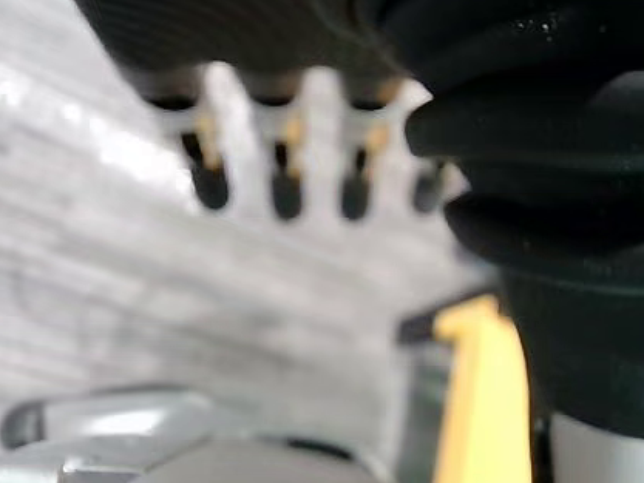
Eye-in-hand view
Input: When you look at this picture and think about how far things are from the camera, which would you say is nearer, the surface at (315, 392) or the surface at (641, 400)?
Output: The surface at (641, 400)
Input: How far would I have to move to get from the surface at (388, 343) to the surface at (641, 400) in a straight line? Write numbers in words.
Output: Fifty-eight centimetres
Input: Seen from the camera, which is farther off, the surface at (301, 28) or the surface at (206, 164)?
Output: The surface at (206, 164)
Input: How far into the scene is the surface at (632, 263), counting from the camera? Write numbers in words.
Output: Five centimetres
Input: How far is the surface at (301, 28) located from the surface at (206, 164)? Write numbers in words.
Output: Nine centimetres
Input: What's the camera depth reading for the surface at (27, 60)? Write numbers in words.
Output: Fifty-five centimetres
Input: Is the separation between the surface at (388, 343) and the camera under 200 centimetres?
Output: Yes
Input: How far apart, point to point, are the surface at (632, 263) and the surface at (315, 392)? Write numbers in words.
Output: Fifty-four centimetres
